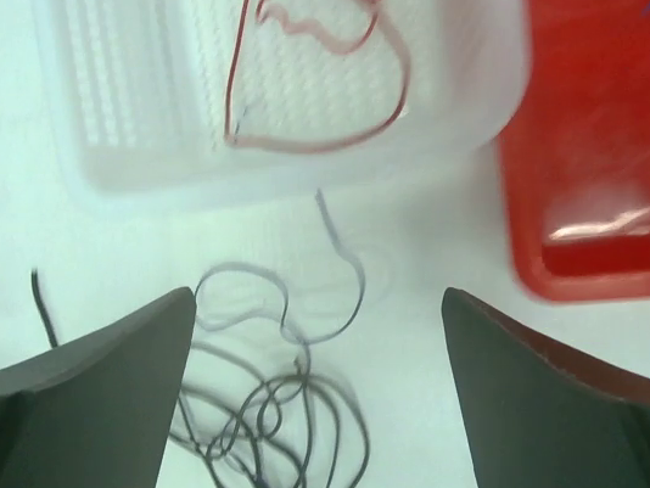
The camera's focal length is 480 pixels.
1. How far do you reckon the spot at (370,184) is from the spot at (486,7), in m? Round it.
0.14 meters
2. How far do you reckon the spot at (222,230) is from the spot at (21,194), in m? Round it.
0.22 meters
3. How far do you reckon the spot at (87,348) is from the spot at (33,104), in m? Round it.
0.43 meters
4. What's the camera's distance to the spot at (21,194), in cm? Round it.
44 centimeters
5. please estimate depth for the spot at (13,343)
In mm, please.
461 millimeters
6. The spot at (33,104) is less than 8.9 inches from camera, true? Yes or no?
no
